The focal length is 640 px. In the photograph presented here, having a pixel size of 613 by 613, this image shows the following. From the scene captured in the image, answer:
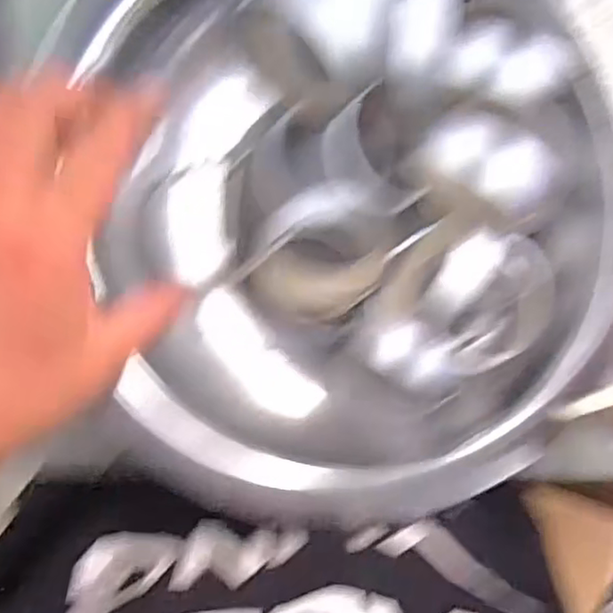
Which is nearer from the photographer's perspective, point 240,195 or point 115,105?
point 115,105

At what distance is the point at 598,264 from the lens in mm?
338

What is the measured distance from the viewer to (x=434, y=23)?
1.003 feet

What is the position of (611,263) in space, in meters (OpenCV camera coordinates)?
(0.162, -0.022, 0.335)

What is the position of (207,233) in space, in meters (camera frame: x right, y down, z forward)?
(-0.053, -0.038, 0.356)

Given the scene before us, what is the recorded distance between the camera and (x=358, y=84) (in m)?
0.317

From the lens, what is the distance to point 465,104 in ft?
1.038

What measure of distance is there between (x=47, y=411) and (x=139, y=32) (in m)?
0.189

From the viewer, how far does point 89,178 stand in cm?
24.8

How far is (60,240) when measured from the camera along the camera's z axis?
0.238 m

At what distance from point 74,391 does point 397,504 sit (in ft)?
0.577

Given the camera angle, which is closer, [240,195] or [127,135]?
[127,135]

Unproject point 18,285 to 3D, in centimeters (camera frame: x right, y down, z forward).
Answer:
(-10.0, -0.6, 22.9)

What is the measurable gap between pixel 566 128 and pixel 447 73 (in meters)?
0.078

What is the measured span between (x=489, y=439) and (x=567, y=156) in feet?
0.515

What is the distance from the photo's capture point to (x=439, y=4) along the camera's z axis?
0.304 meters

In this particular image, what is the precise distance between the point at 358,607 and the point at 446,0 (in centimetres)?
26.8

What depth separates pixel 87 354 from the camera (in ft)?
0.840

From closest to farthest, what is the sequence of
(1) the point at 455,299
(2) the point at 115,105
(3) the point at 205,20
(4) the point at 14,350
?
(4) the point at 14,350
(2) the point at 115,105
(1) the point at 455,299
(3) the point at 205,20

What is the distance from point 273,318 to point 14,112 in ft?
0.514

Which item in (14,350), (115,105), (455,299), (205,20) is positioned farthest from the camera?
(205,20)

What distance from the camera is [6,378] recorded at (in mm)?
225
